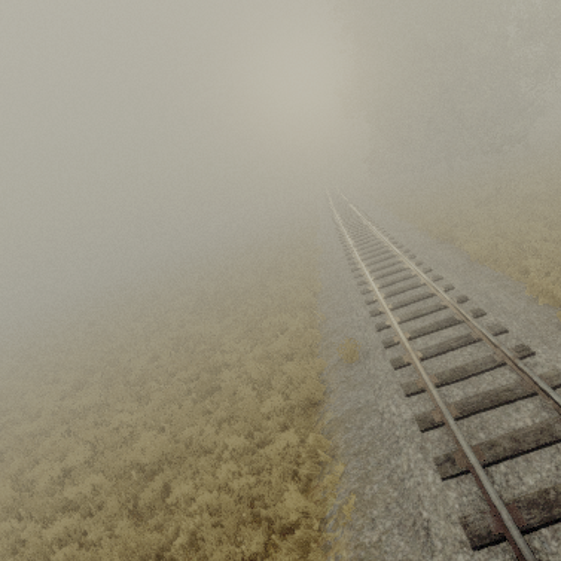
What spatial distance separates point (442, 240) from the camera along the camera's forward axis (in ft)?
64.6

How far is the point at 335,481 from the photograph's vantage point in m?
7.53

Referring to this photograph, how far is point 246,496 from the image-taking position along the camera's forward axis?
8585 millimetres

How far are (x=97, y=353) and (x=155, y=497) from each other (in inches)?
644

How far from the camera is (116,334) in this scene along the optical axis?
86.2 feet

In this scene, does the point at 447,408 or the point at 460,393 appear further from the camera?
the point at 460,393

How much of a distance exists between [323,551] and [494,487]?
2.55 meters

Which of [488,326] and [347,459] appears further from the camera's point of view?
[488,326]

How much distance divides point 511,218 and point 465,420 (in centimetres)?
1510

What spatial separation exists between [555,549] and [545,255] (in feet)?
33.6

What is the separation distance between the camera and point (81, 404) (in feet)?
53.8

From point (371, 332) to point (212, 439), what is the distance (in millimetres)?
4800

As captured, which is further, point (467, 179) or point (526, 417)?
point (467, 179)

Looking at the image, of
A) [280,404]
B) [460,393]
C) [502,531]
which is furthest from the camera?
[280,404]

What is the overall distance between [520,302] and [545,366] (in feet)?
11.4

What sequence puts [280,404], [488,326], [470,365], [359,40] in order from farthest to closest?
[359,40] → [280,404] → [488,326] → [470,365]

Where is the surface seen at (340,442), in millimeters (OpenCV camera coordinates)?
(1098, 2955, 8498)

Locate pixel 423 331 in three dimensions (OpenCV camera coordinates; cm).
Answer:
(342, 122, 1104)

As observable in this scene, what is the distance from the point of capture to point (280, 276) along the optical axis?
85.7 ft

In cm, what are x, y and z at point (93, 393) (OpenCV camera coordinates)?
(-655, 403, 1733)
